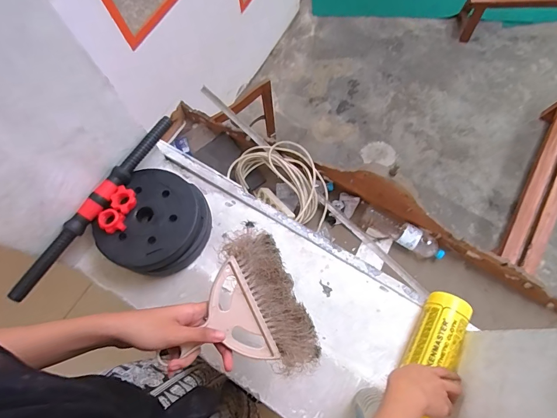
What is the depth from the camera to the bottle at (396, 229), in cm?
130.9
